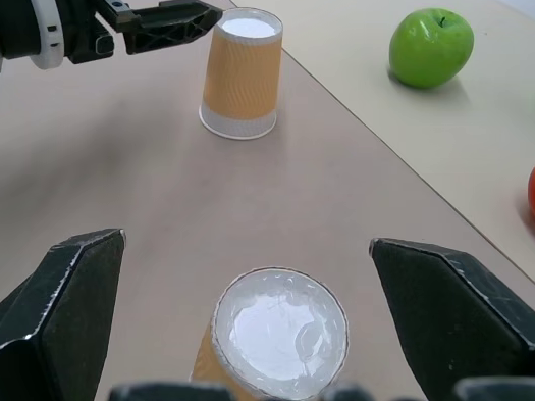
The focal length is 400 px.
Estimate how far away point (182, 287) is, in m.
0.262
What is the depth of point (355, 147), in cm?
36.6
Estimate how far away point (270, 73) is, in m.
0.321
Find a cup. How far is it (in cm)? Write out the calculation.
Location: (280, 332)
Opposite edges: (227, 290), (335, 376)
Size in the image = √((335 - 227)² + (376 - 290)²) = 138 px
Actual size ≈ 5.0 cm
Depth = focal length · actual size / size in the image = 400 · 5.0 / 138 = 14.5 cm
